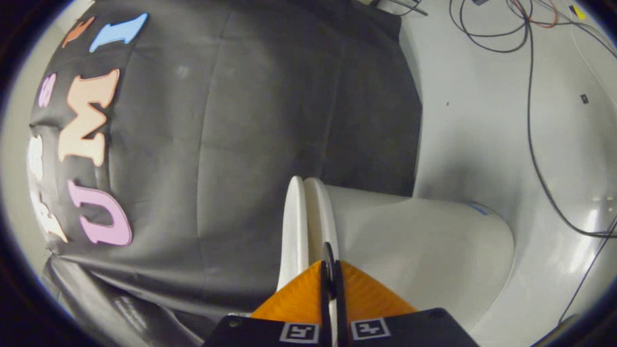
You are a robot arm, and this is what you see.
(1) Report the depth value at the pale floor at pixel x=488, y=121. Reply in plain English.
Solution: The range from the camera to the pale floor at pixel x=488, y=121 is 0.270 metres.
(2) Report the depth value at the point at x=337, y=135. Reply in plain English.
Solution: The range from the camera to the point at x=337, y=135 is 0.532 metres.
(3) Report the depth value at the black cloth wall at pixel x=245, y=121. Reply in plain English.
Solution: The range from the camera to the black cloth wall at pixel x=245, y=121 is 0.524 metres.
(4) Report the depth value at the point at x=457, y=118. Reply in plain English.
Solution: The range from the camera to the point at x=457, y=118 is 0.351 metres.
